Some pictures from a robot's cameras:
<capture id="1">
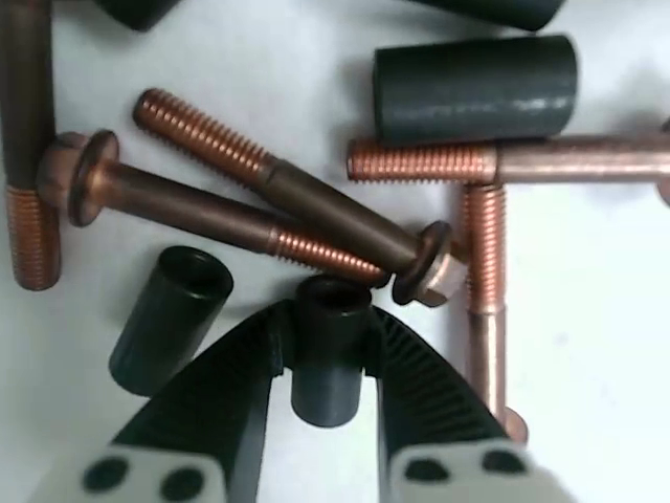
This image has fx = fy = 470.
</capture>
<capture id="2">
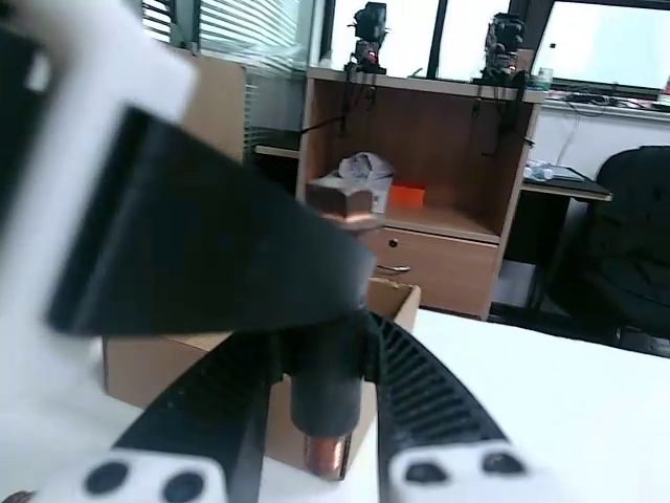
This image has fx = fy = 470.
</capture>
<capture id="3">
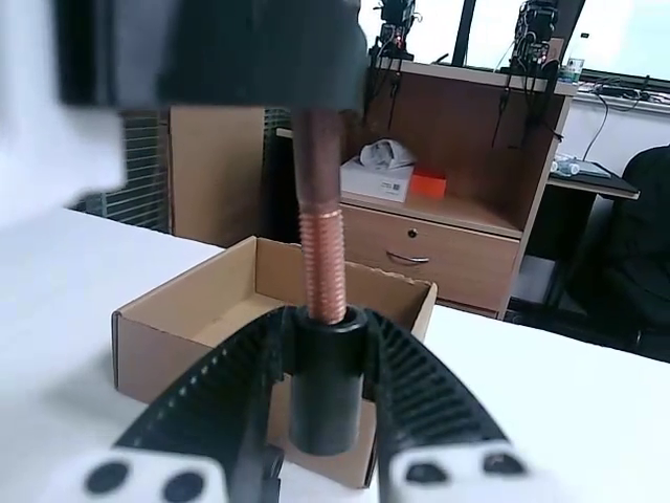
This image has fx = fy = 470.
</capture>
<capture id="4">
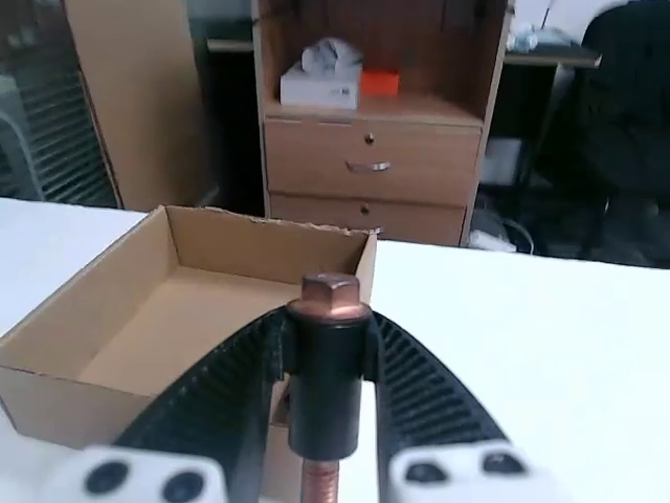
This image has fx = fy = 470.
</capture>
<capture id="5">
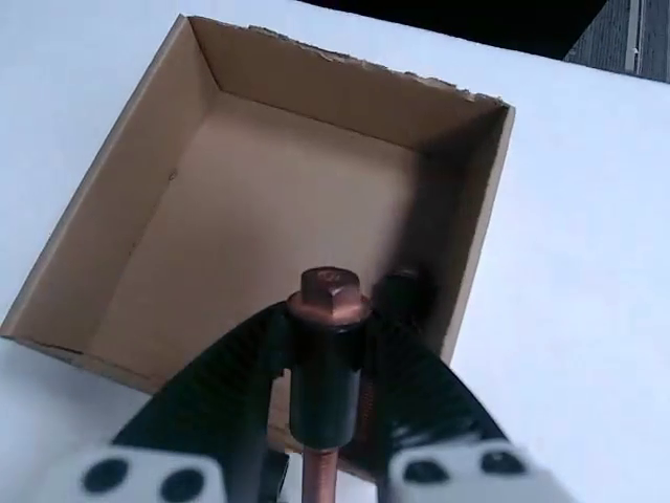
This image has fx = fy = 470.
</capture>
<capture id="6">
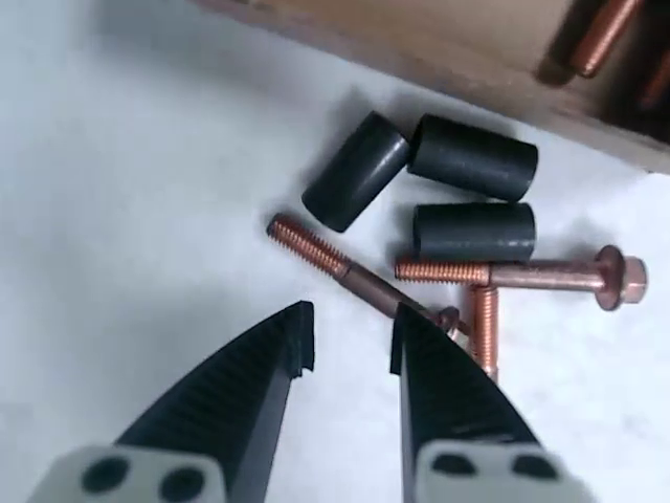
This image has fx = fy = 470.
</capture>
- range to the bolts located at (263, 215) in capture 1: 9.7 cm
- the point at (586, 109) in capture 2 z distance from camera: 172.9 cm
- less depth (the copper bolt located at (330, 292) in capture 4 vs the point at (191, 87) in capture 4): the copper bolt located at (330, 292) in capture 4
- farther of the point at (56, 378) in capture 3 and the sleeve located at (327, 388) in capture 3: the point at (56, 378) in capture 3
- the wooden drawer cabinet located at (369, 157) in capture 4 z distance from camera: 108.8 cm
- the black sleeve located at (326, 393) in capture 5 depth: 12.5 cm
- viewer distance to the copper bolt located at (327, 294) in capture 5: 11.8 cm
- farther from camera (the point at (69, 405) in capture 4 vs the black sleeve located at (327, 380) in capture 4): the point at (69, 405) in capture 4
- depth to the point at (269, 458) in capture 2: 24.7 cm
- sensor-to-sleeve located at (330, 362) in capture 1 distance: 11.0 cm
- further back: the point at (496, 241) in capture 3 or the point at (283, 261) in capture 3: the point at (496, 241) in capture 3
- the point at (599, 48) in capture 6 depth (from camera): 12.4 cm
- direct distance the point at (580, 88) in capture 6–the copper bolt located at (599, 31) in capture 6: 1.7 cm
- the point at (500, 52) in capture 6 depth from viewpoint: 13.5 cm
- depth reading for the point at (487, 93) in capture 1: 7.6 cm
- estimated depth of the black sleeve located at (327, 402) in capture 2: 12.5 cm
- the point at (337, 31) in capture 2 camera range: 196.3 cm
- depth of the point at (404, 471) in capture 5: 7.5 cm
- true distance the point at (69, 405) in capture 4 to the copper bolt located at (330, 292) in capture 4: 16.0 cm
